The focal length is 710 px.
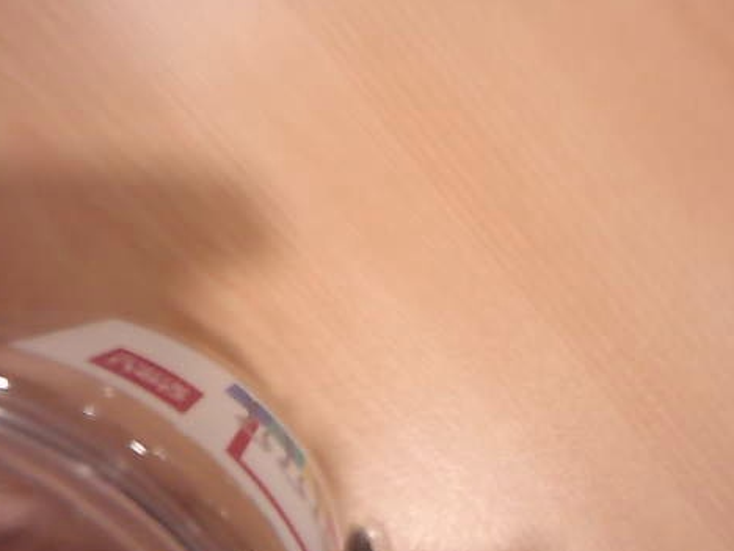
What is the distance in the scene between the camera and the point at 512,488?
0.591 ft

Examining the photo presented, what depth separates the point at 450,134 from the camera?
0.651 feet

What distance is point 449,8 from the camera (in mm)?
207

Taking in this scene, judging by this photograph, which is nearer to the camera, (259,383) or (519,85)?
(259,383)

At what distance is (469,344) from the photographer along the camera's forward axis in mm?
187

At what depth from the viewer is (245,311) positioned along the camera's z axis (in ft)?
0.600

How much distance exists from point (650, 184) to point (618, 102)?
2.6cm

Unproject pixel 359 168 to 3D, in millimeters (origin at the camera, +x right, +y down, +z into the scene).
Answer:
(-2, -29, 194)

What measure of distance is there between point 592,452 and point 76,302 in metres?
0.136

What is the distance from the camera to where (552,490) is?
0.181 meters

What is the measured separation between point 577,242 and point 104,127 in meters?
0.130

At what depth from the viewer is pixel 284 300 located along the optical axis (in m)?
0.184

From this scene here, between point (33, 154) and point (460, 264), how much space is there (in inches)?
4.48

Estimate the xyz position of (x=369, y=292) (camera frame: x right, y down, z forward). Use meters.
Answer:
(0.001, 0.005, 0.187)

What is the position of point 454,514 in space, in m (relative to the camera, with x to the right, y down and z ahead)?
(0.022, 0.059, 0.178)

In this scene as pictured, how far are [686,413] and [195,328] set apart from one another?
131mm

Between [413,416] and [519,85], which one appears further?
[519,85]

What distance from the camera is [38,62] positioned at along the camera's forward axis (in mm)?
192

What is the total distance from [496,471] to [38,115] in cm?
14.9

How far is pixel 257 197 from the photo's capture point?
0.189m
